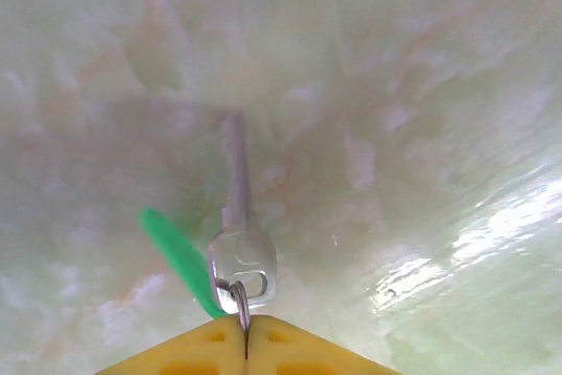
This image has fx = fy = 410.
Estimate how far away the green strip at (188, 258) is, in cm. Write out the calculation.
True span ≈ 1.0 cm
Edges: (174, 269), (199, 251)
Apparent span = √((199 − 174)² + (269 − 251)²) = 31 px
Depth = focal length × true span ÷ apparent span = 410 × 1.0 ÷ 31 = 13.2 cm
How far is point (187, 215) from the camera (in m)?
0.130
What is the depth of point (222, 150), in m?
0.121
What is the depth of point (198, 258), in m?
0.131
